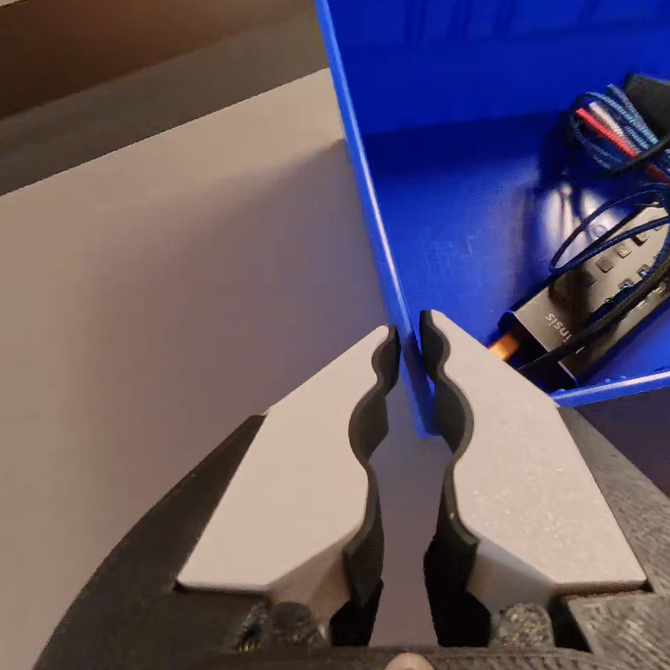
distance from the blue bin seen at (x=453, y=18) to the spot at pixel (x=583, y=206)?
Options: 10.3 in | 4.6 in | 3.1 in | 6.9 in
4.6 in
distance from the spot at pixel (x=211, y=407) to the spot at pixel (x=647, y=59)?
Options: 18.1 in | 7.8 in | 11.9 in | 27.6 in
11.9 in
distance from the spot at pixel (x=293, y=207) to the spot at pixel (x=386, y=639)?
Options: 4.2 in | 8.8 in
8.8 in
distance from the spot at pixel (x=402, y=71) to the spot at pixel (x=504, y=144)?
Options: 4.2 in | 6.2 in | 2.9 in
2.9 in
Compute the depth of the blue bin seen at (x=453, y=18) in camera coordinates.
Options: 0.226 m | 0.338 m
0.226 m
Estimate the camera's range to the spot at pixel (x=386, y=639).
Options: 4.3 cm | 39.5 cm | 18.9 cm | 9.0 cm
18.9 cm
